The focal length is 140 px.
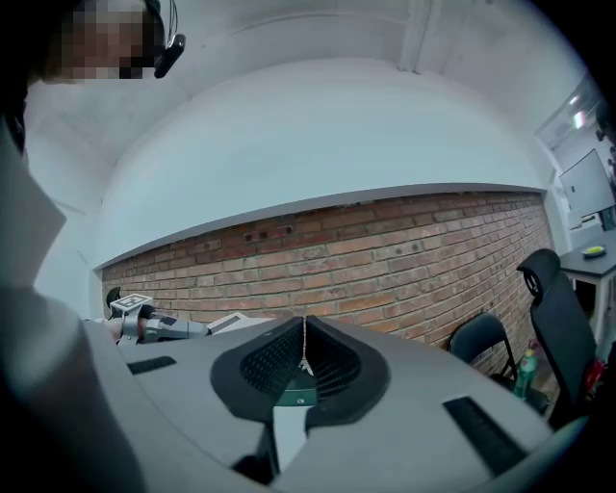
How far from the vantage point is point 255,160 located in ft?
1.92

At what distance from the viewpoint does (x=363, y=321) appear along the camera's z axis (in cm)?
52.1

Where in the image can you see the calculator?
(230, 321)

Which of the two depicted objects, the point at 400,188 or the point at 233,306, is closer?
the point at 400,188

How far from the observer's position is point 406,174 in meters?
0.48

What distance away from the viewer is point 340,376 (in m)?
0.07

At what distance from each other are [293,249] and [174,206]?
68.5cm

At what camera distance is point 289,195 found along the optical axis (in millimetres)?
520

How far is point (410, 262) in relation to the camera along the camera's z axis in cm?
54.8

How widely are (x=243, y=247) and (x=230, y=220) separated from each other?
0.15 m

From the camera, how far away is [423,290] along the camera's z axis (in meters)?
0.51

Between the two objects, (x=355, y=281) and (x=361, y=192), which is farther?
(x=355, y=281)

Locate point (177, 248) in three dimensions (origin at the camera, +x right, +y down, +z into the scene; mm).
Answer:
(-789, 30, 714)

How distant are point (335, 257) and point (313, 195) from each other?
263mm

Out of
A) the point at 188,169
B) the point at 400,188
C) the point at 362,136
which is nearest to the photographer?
the point at 400,188

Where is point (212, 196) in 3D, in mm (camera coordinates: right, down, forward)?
(-429, -212, 573)

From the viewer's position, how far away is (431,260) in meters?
0.54

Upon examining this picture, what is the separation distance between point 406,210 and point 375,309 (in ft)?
1.53
